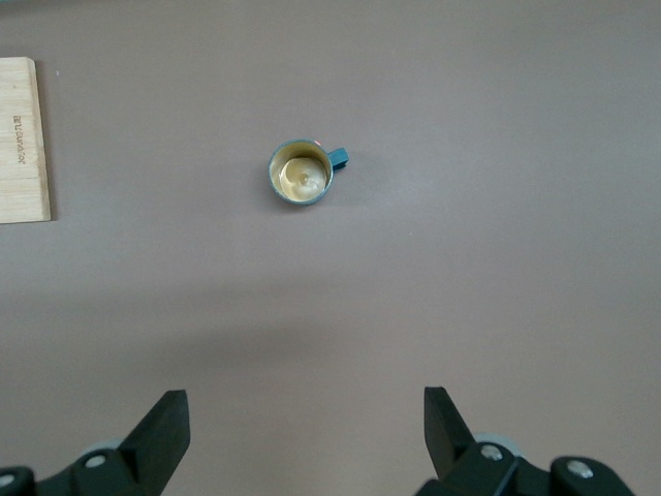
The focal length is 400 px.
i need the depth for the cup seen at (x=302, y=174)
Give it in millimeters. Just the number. 602
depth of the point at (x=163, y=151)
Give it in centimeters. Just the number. 60.3
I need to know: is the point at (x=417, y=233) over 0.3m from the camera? yep
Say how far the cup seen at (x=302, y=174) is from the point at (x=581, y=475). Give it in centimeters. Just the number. 54.7
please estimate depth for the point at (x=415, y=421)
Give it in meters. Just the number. 0.628
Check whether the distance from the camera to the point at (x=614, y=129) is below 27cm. nope
